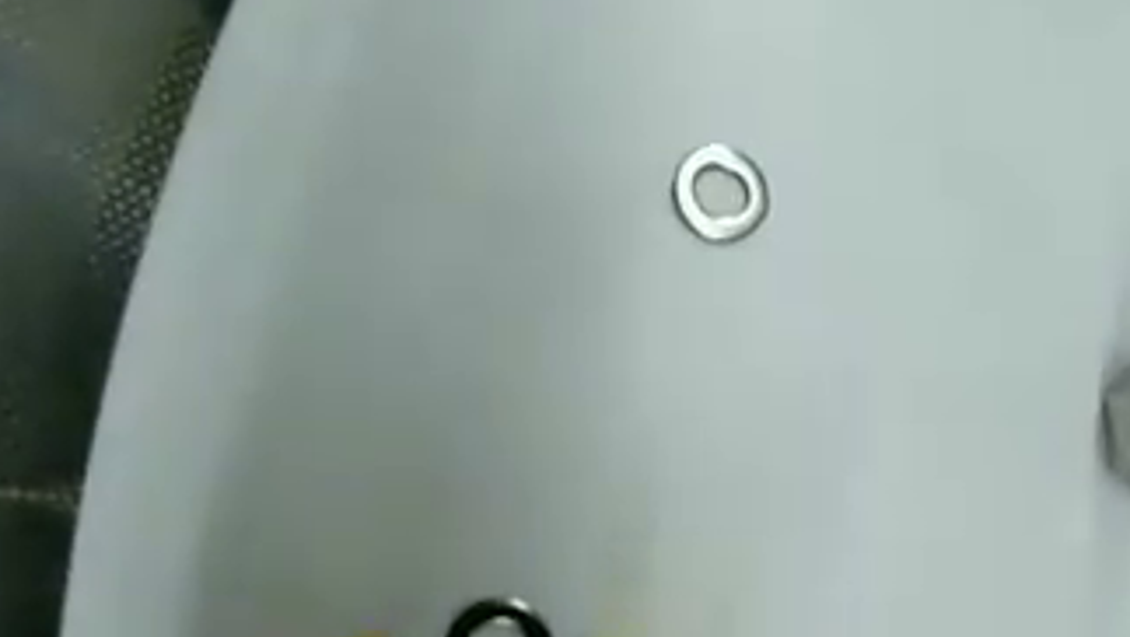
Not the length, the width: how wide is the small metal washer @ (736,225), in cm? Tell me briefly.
To fit around the small metal washer @ (736,225), the fingers should spread 1.9 centimeters.
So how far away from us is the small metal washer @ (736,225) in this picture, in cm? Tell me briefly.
In camera coordinates, the small metal washer @ (736,225) has a depth of 13.6 centimeters.
